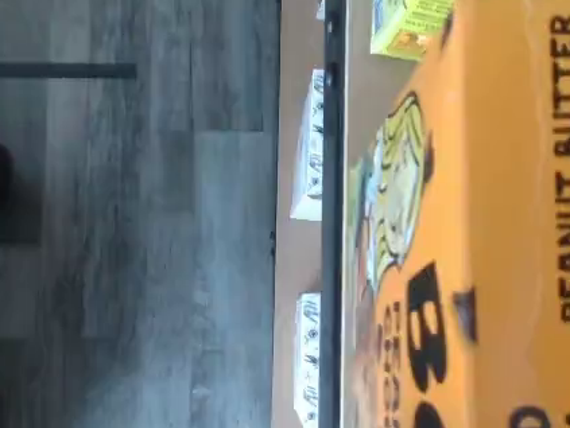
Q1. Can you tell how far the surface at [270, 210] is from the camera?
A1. About 39.6 inches.

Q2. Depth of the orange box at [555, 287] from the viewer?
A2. About 4.6 inches.

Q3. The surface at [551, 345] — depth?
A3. About 4.6 inches.

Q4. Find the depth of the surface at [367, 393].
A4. About 7.9 inches.

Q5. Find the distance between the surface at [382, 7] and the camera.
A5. About 10.2 inches.

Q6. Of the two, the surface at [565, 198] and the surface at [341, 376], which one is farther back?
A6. The surface at [341, 376].

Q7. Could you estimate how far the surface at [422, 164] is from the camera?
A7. About 5.6 inches.

